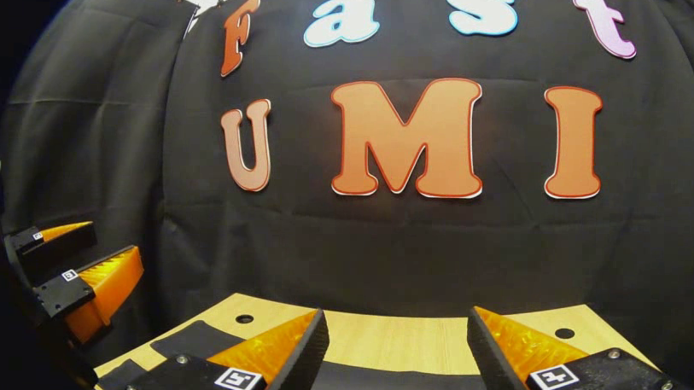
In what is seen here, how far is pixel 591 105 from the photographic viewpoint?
466 mm

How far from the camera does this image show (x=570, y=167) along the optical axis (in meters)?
0.53

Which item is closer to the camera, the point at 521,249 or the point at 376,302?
the point at 521,249

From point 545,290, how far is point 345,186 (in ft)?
2.24

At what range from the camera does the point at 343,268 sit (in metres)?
0.77

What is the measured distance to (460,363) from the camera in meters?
0.46

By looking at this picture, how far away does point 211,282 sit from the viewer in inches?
34.32

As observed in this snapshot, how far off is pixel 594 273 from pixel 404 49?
3.067ft

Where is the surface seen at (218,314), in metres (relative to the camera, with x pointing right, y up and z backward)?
(-0.446, -0.444, -0.769)

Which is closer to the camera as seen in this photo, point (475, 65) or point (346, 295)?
point (475, 65)

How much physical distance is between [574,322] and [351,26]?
3.764 feet

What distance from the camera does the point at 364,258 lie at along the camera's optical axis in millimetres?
744

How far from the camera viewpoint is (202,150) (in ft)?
2.87

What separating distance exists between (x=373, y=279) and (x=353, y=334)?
19.2 centimetres

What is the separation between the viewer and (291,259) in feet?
2.69

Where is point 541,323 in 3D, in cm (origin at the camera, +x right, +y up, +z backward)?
(51.7, -41.6, -53.6)

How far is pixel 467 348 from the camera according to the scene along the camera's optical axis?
518mm

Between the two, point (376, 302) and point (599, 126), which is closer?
point (599, 126)

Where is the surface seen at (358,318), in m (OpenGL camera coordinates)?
(0.020, -0.410, -0.729)

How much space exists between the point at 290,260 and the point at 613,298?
1.09m

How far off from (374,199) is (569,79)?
650 millimetres
